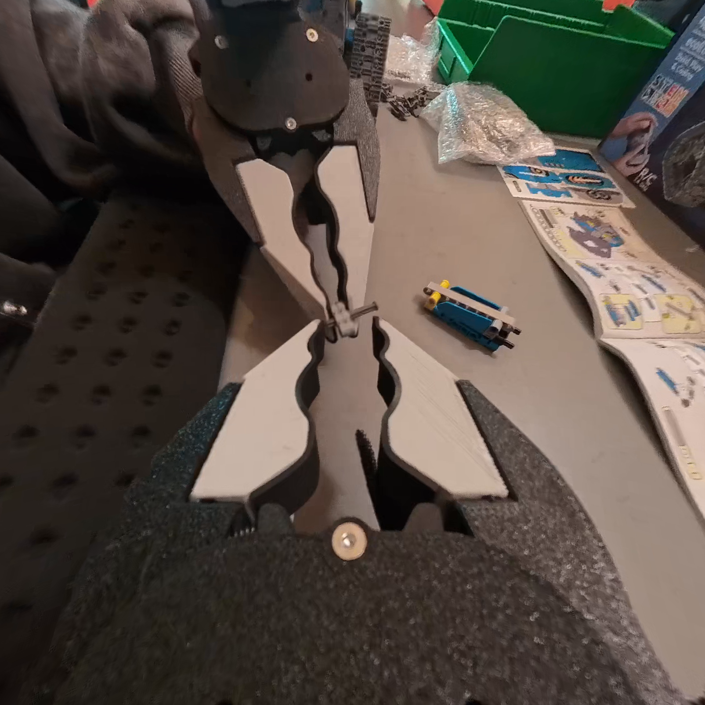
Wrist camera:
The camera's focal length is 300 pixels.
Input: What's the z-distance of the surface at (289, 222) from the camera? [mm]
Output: around 154 millimetres
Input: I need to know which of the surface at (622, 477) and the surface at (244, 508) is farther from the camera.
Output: the surface at (622, 477)
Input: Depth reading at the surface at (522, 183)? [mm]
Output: around 354 millimetres
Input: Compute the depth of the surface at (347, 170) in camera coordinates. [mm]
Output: around 159 millimetres
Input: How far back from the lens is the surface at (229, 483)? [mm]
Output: around 65 millimetres
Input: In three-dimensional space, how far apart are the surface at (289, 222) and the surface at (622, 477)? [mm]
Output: around 258 millimetres
